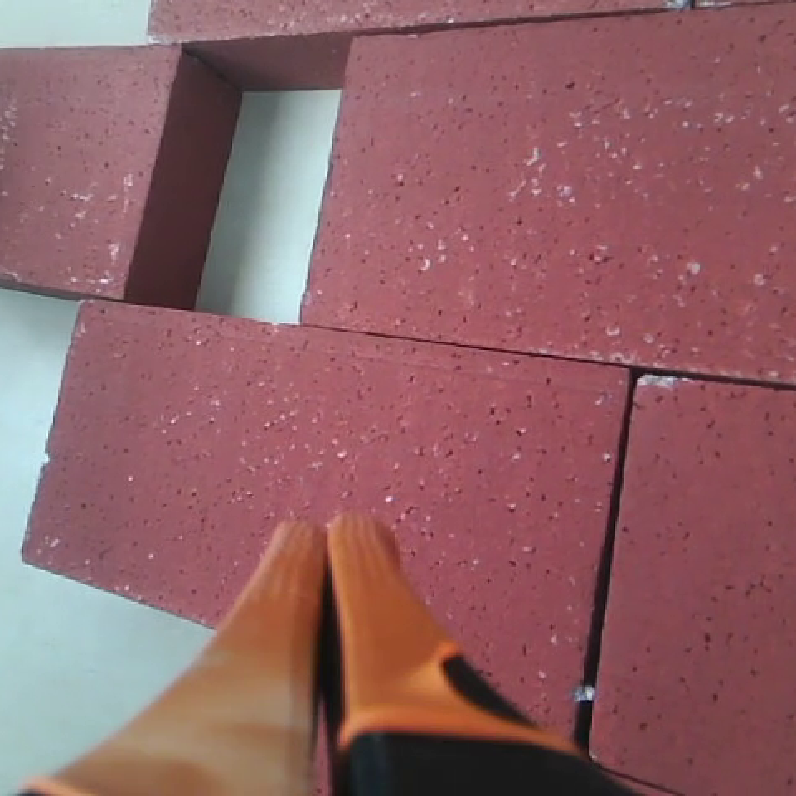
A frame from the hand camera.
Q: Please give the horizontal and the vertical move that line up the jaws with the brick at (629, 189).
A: right 100 millimeters, up 32 millimeters
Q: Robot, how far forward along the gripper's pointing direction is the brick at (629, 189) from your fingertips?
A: 171 millimeters
